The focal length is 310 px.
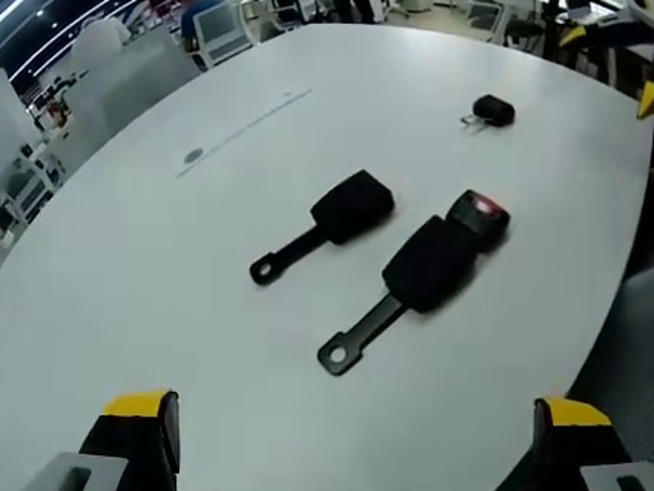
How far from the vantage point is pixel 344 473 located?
0.19m

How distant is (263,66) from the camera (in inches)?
28.55

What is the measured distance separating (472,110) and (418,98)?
0.294 feet

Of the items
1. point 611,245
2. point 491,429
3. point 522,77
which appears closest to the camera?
point 491,429

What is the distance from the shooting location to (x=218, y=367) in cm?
26.3

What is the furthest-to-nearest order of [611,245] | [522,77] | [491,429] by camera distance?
[522,77] → [611,245] → [491,429]

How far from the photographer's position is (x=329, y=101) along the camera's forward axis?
49.9 centimetres

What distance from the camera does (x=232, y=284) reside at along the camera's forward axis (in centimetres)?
31.6

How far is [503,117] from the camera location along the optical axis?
36.0cm

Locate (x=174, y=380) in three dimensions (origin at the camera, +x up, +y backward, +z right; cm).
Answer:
(-13.1, -26.4, -15.3)

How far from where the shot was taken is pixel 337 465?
19.2 cm

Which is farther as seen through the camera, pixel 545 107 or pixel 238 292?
pixel 545 107

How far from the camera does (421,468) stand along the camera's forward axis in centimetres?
17.5

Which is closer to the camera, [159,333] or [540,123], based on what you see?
[159,333]

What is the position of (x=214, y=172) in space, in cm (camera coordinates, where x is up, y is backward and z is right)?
(11.0, -45.2, -17.4)

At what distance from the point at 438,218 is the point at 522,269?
0.304 feet

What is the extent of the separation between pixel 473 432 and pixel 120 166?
2.583 feet

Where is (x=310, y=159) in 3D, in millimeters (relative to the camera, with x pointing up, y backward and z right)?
(114, -408, -23)

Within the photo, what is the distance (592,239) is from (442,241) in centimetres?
17.4

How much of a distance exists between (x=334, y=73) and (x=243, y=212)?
38.8 centimetres

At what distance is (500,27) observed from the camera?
1.66 m

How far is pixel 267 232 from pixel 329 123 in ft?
0.69

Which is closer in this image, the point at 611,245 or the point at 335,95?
the point at 611,245
